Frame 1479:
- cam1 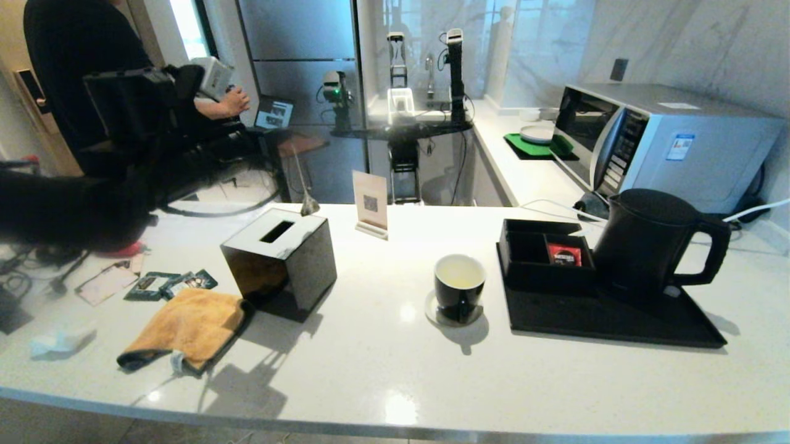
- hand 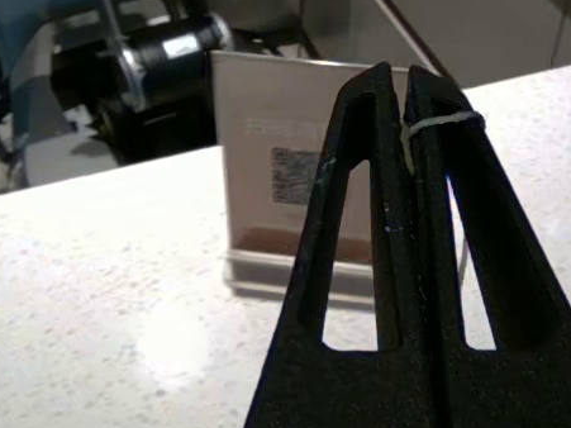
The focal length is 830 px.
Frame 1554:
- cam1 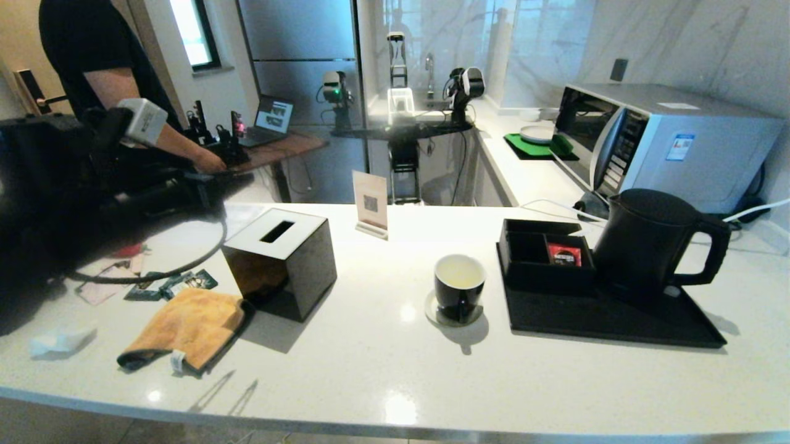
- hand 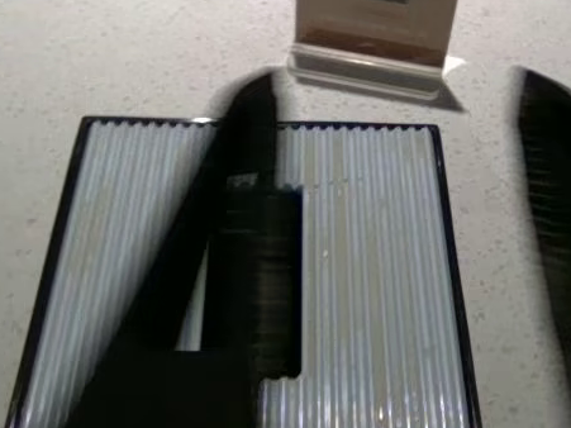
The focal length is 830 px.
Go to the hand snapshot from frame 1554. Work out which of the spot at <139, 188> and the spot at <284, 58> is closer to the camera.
The spot at <139, 188> is closer.

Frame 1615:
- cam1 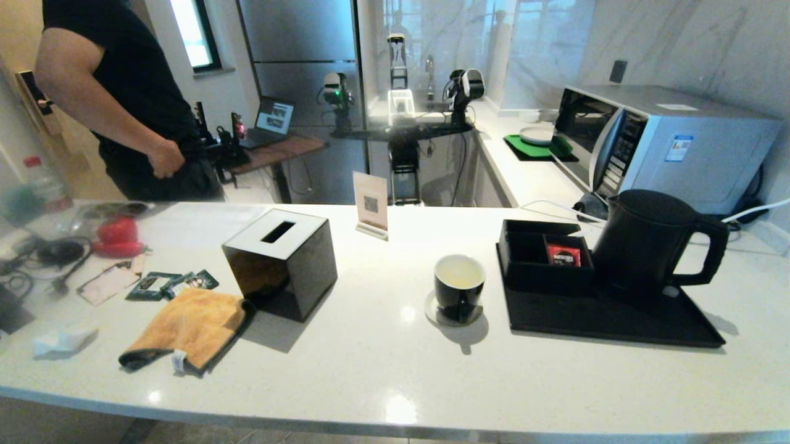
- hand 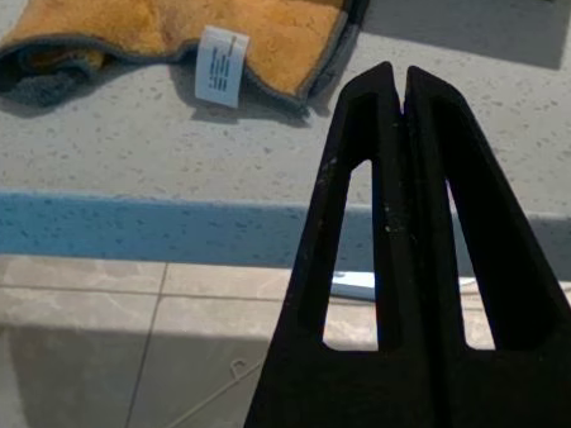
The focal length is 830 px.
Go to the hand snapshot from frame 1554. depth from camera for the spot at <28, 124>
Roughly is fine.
0.5 m or so.

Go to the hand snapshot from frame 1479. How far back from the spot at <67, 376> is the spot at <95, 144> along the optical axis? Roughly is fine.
Just about 1.0 m.

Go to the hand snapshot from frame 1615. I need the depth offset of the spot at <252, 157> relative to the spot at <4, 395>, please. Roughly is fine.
-0.9 m, approximately.

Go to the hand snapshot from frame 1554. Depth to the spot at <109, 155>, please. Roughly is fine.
I'd estimate 0.3 m.

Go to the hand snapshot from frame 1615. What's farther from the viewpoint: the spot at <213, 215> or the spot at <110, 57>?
The spot at <110, 57> is the farther one.

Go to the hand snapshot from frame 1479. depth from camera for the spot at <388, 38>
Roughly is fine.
1.5 m.

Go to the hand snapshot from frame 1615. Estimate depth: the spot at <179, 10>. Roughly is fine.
Estimated at 0.4 m.

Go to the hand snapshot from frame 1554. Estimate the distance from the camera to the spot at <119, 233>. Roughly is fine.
About 0.3 m from the camera.

